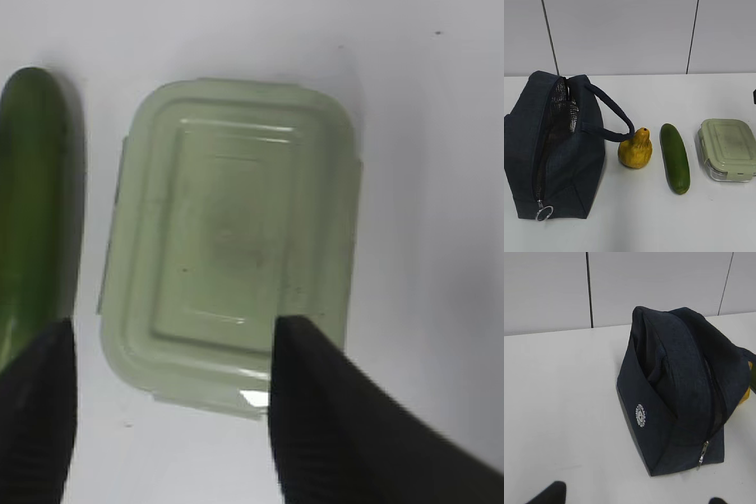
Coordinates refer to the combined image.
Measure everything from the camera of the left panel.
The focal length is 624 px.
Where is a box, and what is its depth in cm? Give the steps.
Pixel: (230, 243)
Endpoints: (213, 410), (246, 80)
Size in the image = √((246 - 213)² + (410 - 80)²) = 332 px
True size ≈ 14.5 cm
Distance from the camera = focal length · true size / size in the image = 624 · 14.5 / 332 = 27.3 cm
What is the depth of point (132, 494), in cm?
31.8
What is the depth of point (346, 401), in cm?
8.7
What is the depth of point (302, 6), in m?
0.342
